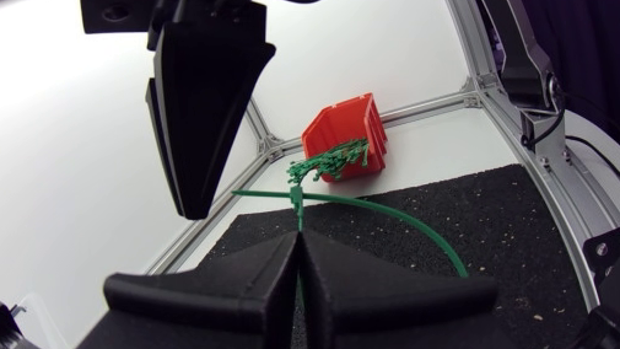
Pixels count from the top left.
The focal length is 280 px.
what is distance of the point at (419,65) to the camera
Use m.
I'd estimate 0.684 m.
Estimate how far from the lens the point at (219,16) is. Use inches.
I'd say 3.7 in.
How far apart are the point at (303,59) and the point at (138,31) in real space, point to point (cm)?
Around 71.3 cm.
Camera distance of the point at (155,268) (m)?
The point at (155,268) sits about 0.496 m away.
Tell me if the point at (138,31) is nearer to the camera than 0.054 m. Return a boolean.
false
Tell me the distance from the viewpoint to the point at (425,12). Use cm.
It's 60.3 cm away.
